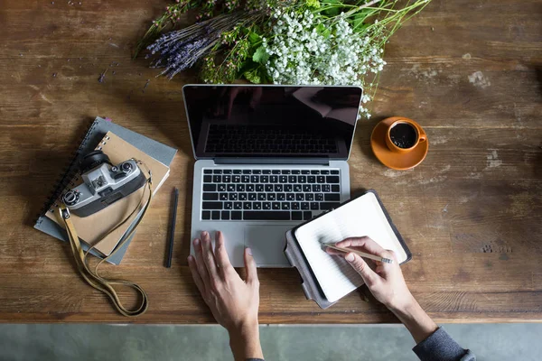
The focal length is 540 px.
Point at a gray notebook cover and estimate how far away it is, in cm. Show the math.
Location: (72, 171)
Edge pixels: (51, 234), (134, 133)
Span in pixels = √((134 − 51)² + (234 − 133)²) = 131 px
Physical span ≈ 26.4 cm
Depth = focal length × physical span ÷ span in pixels = 540 × 26.4 ÷ 131 = 108.8 cm
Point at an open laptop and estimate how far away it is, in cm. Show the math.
Location: (267, 161)
Edge pixels: (191, 251), (320, 87)
Span in pixels = √((320 − 191)² + (251 − 87)²) = 209 px
Physical span ≈ 40.2 cm
Depth = focal length × physical span ÷ span in pixels = 540 × 40.2 ÷ 209 = 103.9 cm
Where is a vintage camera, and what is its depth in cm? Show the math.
Location: (102, 184)
Edge pixels: (64, 203), (137, 166)
Span in pixels = √((137 − 64)² + (203 − 166)²) = 82 px
Physical span ≈ 14.9 cm
Depth = focal length × physical span ÷ span in pixels = 540 × 14.9 ÷ 82 = 98.1 cm
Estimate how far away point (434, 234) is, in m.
1.049
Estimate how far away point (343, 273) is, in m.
0.987
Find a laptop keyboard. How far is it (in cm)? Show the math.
Location: (268, 194)
Edge pixels: (201, 198), (339, 192)
Span in pixels = √((339 − 201)² + (198 − 192)²) = 138 px
Physical span ≈ 26.9 cm
Depth = focal length × physical span ÷ span in pixels = 540 × 26.9 ÷ 138 = 105.3 cm
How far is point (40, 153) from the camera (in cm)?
108.8
